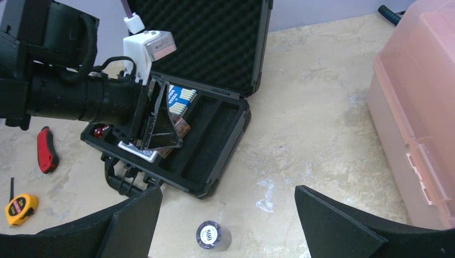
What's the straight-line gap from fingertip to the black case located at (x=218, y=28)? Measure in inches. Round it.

15

